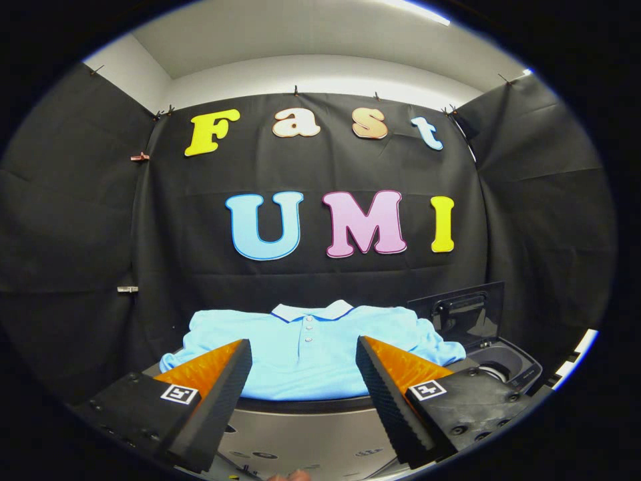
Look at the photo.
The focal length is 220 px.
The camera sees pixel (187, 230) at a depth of 82.0 cm.
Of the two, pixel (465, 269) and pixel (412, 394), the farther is pixel (465, 269).
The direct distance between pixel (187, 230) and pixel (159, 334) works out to 60.3 cm.
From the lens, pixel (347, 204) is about 91.8 cm away.
